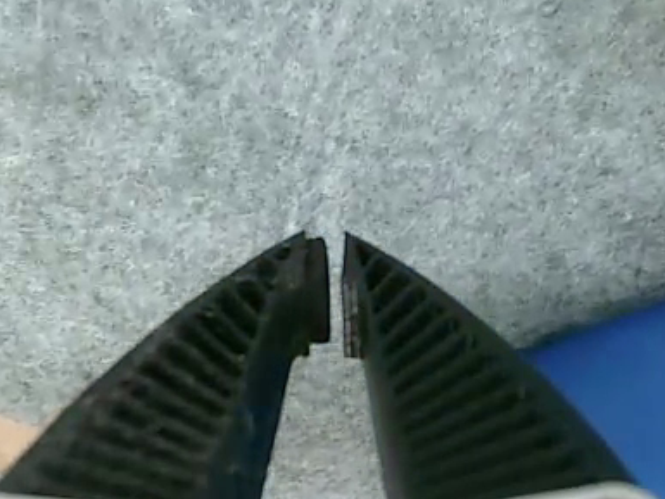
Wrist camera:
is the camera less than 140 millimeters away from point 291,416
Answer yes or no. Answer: No.
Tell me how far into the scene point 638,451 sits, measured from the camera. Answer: That's 21.6 centimeters.
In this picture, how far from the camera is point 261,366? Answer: I'd say 11.1 centimeters.
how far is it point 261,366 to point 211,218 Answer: 10.3 centimeters or so.
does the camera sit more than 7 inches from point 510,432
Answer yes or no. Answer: No.
